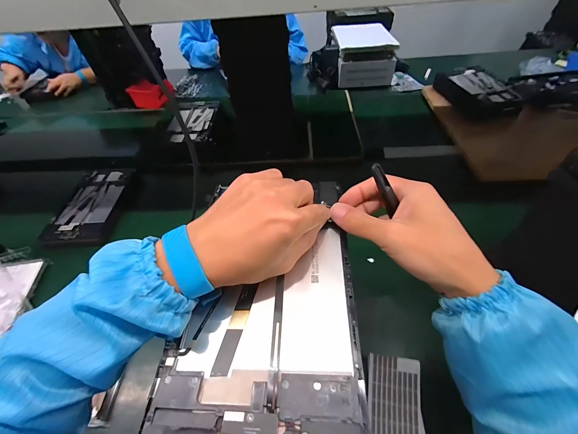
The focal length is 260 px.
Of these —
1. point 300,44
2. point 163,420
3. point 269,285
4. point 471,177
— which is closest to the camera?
point 163,420

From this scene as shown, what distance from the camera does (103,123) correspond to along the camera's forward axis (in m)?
1.174

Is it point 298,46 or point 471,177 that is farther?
point 298,46

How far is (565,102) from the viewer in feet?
2.599

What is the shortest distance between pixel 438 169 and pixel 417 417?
567mm

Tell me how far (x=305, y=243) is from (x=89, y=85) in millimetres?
1499

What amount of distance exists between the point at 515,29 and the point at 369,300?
1.980 m

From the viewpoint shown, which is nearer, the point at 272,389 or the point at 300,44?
the point at 272,389

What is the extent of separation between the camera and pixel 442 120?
2.762 ft

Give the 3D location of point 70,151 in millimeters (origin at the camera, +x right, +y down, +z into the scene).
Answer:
(-1078, -322, 1257)

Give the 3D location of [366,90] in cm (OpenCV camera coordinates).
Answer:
(30.6, -50.0, 100.5)

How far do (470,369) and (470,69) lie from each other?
106.9 cm

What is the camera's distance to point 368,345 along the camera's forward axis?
19.08 inches

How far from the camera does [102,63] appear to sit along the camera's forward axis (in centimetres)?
94.0

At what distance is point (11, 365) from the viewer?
0.165 m

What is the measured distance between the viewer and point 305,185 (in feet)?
0.716

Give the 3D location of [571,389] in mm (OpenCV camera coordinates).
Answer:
(178, 109, 161)

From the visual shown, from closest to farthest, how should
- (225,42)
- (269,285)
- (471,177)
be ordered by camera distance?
(269,285) → (225,42) → (471,177)

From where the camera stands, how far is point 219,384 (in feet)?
0.594

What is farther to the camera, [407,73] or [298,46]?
[298,46]

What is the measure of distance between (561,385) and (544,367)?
0.012 metres

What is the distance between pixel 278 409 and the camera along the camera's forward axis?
0.167m

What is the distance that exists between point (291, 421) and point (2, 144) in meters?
1.504
